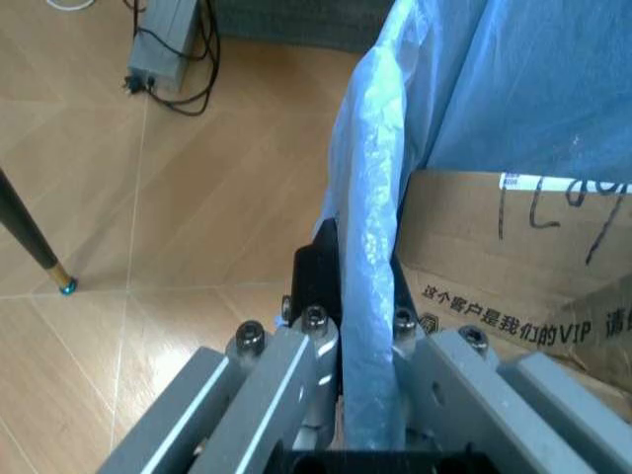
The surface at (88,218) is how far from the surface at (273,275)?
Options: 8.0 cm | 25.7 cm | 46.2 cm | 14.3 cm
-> 46.2 cm
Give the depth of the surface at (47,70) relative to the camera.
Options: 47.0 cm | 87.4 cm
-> 87.4 cm
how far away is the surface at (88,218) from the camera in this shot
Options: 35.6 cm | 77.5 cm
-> 77.5 cm
